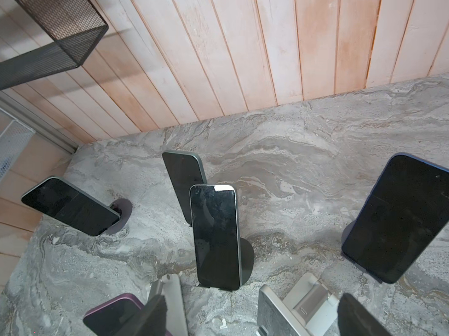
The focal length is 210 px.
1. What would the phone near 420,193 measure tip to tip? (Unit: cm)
14.5
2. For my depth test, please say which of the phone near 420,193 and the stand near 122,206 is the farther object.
stand
